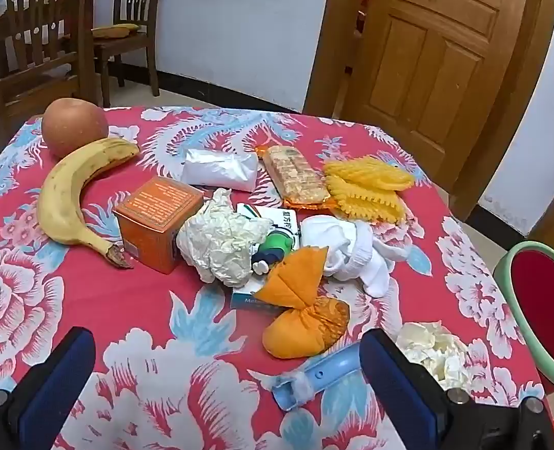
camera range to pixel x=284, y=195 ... 29.4 cm.
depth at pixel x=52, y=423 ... 5.6 cm.
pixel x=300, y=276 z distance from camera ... 18.9 cm.
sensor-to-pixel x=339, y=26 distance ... 118.8 cm.
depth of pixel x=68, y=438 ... 11.6 cm.
